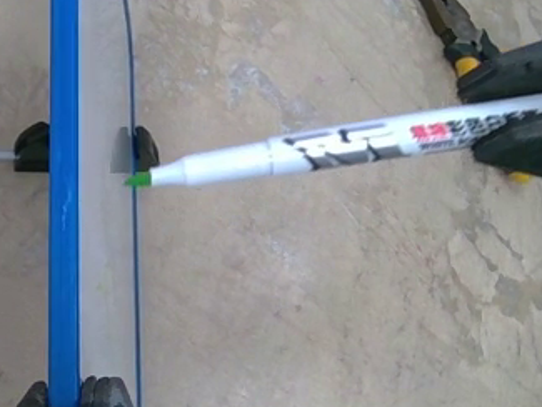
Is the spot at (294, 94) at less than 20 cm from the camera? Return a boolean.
false
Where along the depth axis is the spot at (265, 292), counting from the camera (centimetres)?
38.9 cm
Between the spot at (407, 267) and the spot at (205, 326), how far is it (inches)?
5.1 in
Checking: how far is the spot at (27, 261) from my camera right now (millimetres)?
337 mm
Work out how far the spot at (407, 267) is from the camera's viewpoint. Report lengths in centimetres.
43.3 cm
